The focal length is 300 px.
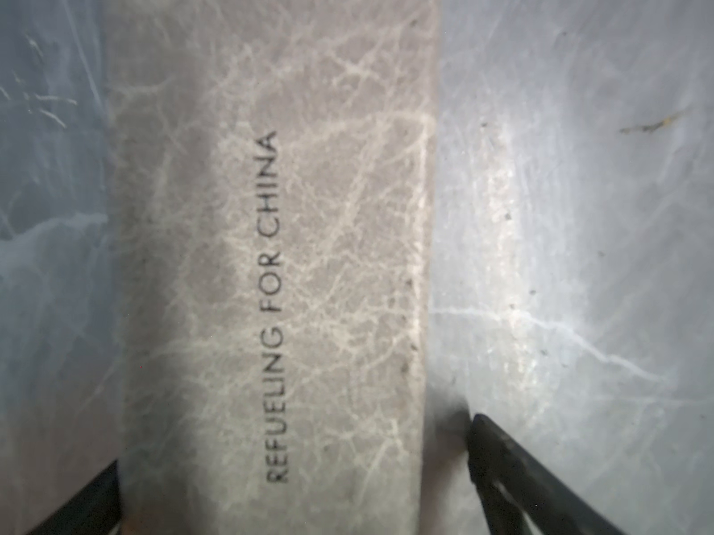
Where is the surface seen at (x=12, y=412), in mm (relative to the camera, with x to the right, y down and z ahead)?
(-114, 45, 89)

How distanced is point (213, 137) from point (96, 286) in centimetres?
6.6

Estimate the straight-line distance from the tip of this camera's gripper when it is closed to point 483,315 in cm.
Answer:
6.0

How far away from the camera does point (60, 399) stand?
0.09 metres

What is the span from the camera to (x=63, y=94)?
0.08 metres

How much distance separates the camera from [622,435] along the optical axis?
0.352 feet

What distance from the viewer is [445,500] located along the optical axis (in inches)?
4.12

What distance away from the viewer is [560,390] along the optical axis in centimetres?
10.4

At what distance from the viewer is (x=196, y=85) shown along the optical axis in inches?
2.34

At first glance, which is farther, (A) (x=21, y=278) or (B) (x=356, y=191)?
(A) (x=21, y=278)

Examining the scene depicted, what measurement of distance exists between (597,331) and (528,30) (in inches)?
3.44

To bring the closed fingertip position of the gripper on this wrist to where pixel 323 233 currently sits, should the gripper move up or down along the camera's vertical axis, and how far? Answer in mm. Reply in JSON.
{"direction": "up", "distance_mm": 56}

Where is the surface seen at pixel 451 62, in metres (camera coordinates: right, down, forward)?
(0.027, -0.056, 0.090)

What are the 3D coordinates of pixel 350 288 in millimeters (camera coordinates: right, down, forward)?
(-2, 4, 67)

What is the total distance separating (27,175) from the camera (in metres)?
0.08

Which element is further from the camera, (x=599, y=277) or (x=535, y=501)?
(x=599, y=277)

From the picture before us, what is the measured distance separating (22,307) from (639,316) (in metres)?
0.20

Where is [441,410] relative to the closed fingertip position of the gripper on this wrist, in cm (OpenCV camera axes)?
(3.6, -0.6, 0.6)

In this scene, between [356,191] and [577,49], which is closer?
[356,191]

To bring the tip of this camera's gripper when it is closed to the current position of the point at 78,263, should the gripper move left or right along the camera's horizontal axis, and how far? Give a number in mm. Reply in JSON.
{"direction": "left", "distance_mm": 78}

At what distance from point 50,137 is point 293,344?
96 millimetres

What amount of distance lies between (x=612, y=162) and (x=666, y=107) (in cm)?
2.0

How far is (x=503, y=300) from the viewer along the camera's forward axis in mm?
99

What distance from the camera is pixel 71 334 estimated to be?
0.09 m

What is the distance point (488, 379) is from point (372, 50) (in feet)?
0.31
